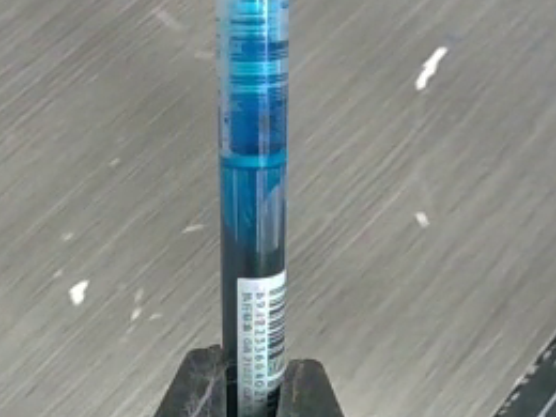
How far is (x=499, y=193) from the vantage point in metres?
0.47

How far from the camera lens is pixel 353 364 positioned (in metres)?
0.41

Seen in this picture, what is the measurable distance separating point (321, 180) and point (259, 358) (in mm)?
321

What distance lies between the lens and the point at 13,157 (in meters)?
0.40

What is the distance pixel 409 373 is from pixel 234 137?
1.080ft

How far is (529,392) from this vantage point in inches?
17.23

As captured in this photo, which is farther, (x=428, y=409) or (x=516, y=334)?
(x=516, y=334)

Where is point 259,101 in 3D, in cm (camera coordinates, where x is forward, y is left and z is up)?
(11.3, 0.2, 1.4)

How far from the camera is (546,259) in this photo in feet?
1.53

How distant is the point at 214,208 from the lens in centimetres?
42.0

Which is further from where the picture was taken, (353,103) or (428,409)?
(353,103)

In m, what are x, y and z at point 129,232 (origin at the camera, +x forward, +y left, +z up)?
(0.404, 0.072, -0.012)

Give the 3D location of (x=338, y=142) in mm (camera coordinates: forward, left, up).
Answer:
(452, -32, 34)

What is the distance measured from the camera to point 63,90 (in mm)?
417

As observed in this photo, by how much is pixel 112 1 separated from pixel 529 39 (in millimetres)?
247

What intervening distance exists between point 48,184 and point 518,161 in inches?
10.25

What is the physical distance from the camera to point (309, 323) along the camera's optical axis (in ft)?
1.36

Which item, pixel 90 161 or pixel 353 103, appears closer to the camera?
pixel 90 161

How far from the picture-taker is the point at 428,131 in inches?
18.56

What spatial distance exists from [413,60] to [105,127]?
180mm

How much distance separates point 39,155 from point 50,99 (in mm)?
30
